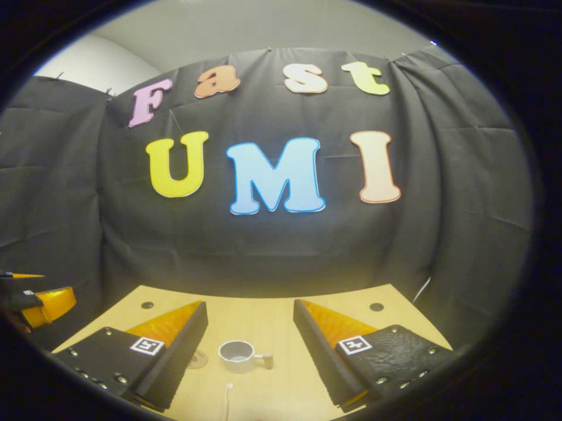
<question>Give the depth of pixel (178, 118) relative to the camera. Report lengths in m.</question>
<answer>Depth: 0.671 m.</answer>
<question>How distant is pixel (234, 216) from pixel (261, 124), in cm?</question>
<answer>It comes to 40.2 cm.</answer>
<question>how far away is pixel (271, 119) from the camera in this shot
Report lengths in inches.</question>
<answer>That's 25.7 in.</answer>
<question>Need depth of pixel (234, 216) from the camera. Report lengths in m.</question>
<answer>0.670 m or so.</answer>
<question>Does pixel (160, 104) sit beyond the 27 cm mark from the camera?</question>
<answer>yes</answer>
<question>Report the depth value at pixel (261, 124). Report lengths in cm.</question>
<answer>It's 65.5 cm away.</answer>
